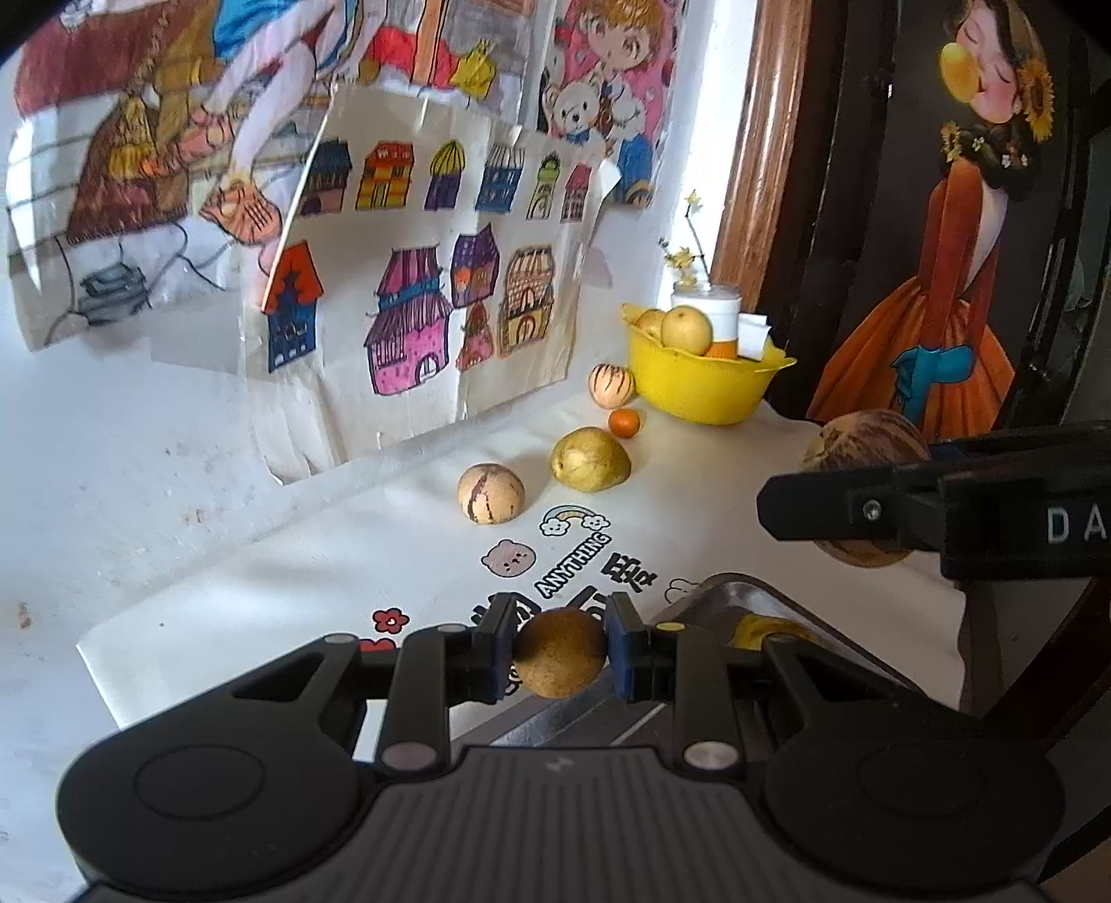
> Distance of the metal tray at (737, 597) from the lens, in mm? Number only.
351
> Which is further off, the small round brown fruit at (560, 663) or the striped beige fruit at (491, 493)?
striped beige fruit
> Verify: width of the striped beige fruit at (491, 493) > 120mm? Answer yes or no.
no
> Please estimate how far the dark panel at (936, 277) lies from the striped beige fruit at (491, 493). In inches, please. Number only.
38.5
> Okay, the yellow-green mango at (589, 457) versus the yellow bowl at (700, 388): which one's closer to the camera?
yellow-green mango
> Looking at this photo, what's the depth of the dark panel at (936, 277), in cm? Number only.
75.8
